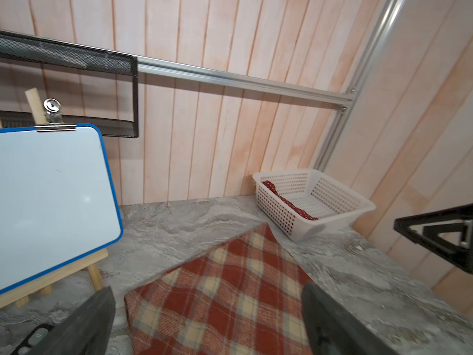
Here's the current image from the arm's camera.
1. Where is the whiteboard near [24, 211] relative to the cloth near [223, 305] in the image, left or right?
Left.
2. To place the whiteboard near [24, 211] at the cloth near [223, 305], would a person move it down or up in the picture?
Down.
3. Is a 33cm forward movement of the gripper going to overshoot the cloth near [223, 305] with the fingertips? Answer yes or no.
Yes.
